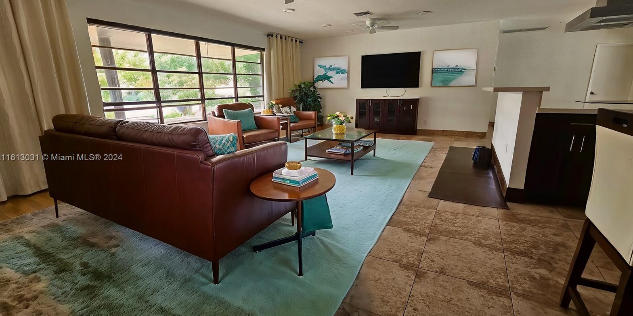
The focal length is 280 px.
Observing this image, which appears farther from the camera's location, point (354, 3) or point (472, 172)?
point (354, 3)

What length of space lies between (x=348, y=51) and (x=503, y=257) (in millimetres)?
6241

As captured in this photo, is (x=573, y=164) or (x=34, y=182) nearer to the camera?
(x=573, y=164)

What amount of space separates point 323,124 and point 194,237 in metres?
6.48

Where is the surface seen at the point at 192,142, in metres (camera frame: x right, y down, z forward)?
(-0.67, -0.08, 1.50)

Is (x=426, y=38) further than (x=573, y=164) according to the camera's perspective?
Yes

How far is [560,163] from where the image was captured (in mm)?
2471

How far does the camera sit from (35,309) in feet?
4.68

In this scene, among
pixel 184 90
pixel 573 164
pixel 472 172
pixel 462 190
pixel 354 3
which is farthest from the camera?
pixel 184 90

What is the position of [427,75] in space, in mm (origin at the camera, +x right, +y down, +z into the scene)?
(2528, -1874, 6304)

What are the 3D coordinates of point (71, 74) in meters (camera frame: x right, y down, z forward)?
(-2.94, -1.00, 3.33)

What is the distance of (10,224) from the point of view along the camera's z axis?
2350mm

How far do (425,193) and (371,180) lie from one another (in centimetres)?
63

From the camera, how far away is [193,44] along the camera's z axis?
5.04 meters

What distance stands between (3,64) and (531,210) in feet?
17.2

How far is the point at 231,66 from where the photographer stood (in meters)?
5.87

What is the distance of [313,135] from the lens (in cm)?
400

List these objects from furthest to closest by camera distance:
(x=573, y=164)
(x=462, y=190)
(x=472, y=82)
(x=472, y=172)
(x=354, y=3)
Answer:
1. (x=472, y=82)
2. (x=354, y=3)
3. (x=472, y=172)
4. (x=462, y=190)
5. (x=573, y=164)

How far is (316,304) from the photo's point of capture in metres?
1.42

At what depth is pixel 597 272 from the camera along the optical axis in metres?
1.64

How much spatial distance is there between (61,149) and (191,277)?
5.23 ft

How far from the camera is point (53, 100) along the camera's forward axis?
3115mm

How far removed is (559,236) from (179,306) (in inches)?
102
